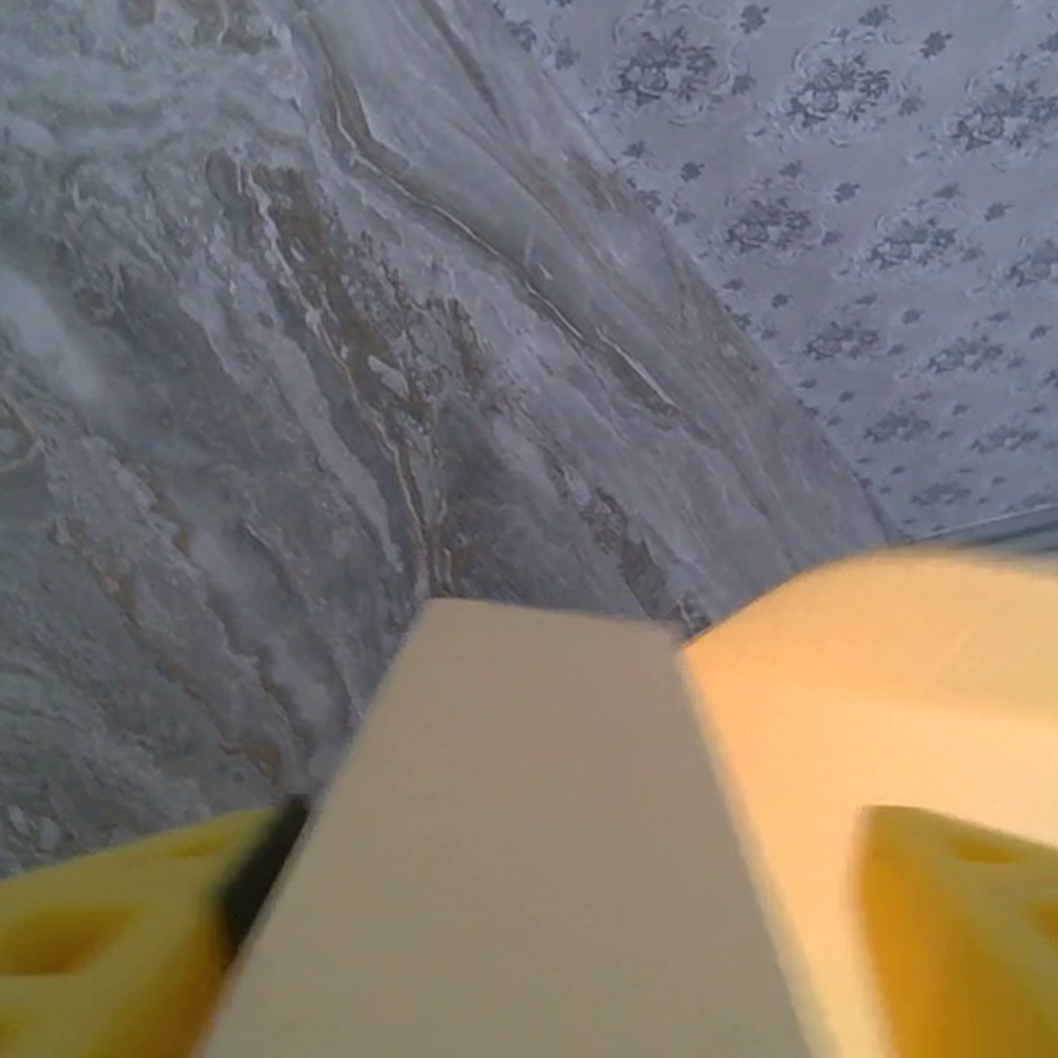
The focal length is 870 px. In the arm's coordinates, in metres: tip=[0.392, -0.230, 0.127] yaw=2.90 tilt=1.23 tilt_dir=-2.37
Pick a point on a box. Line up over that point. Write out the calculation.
Box: pixel (516, 860)
Spot straight below the gripper: (580, 855)
Error right in the image ≈ -0.020 m
Error up in the image ≈ -0.003 m
Image right, in the arm's axes = (cos(yaw), sin(yaw)) = (cos(2.90), sin(2.90)) = (-0.971, 0.239)
Image up, in the arm's axes = (-sin(yaw), cos(yaw)) = (-0.239, -0.971)
Move = error right * image right + error up * image up = -0.020 * (-0.971, 0.239) + (-0.003) * (-0.239, -0.971) = (0.020, -0.002) m
Target = tip + move = (0.392, -0.230) + (0.020, -0.002) = (0.412, -0.232) m
Length of the move = sqrt(0.020^2 + (-0.002)^2) = 0.02010 m
Already lined up (within 0.02 m)? 0.02010 >= 0.02, so no
